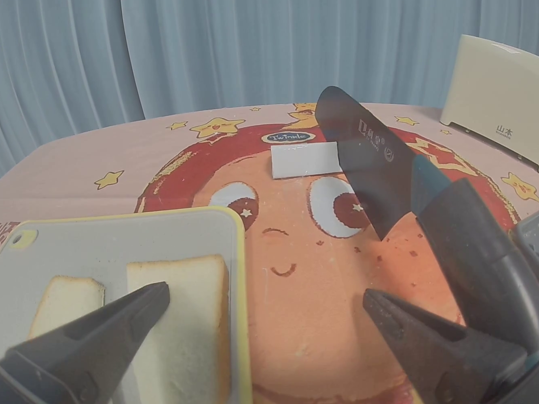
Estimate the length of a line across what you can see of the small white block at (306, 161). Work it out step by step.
True size ≈ 2.8 cm
Endpoints: (305, 143), (307, 176)
Size in the image = √((307 − 305)² + (176 − 143)²) = 33 px
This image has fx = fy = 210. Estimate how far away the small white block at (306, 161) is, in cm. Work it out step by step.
Distance = focal length × true size ÷ size in the image = 210 × 2.8 ÷ 33 = 17.8 cm
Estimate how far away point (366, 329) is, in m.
0.08
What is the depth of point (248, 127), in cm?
29.1
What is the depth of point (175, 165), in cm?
21.5
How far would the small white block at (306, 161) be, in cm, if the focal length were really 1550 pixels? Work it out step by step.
Distance = focal length × true size ÷ size in the image = 1550 × 2.8 ÷ 33 = 131.5 cm
